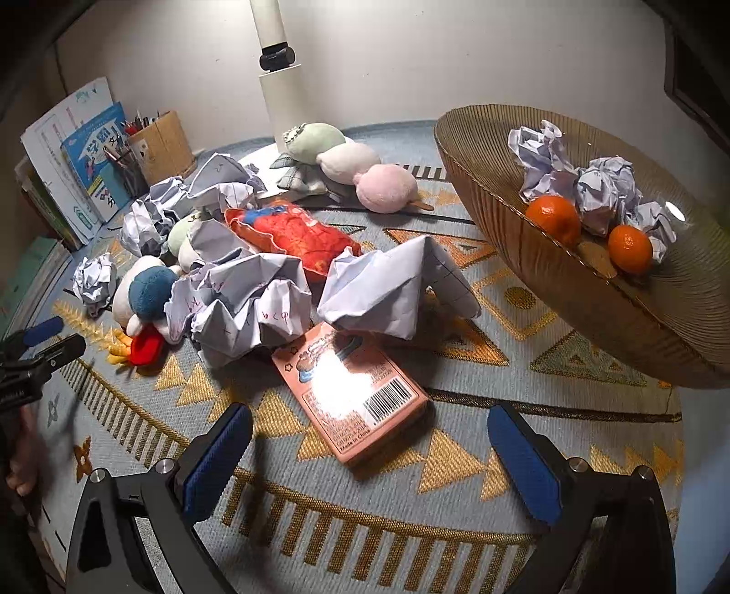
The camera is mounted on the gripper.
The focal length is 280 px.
est. distance the woven brown bowl at (570, 292) to the crumpled sheet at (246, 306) (mm)	125
true width of the pink card box (mm)	39
the woven brown bowl distance to camera (mm)	75
